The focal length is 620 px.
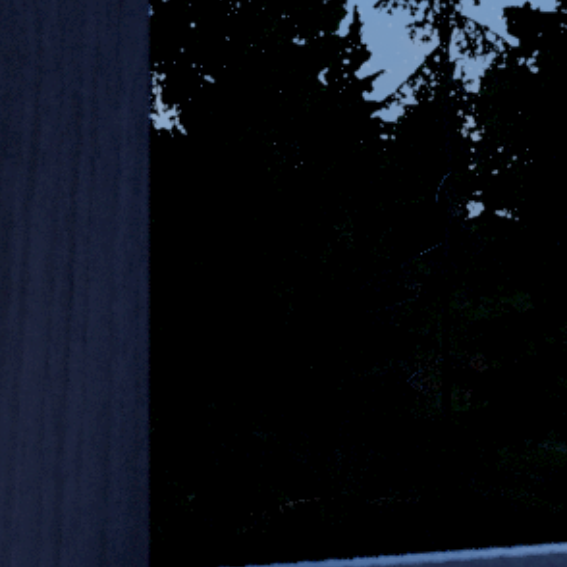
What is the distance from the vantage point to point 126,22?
0.36 metres

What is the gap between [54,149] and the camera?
0.34 m

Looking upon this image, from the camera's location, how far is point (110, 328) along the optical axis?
0.34 meters

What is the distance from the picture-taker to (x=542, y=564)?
14.6 inches

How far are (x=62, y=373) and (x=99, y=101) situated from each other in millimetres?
150

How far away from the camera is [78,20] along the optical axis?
1.16ft

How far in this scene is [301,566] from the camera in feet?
1.16

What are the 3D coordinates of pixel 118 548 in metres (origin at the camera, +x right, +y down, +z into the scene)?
(-0.09, 0.15, 0.33)

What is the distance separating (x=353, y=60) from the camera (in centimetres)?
3888

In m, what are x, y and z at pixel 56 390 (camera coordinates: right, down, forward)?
(-0.12, 0.06, 0.33)

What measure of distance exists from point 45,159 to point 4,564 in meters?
0.22

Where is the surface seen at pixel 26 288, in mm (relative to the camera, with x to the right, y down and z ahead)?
(-137, 5, 335)

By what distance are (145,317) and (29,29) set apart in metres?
0.16

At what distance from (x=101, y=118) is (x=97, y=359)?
13 centimetres

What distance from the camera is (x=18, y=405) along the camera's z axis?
0.33 m

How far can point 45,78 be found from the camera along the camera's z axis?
347mm

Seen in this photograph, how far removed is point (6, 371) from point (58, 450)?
0.05m
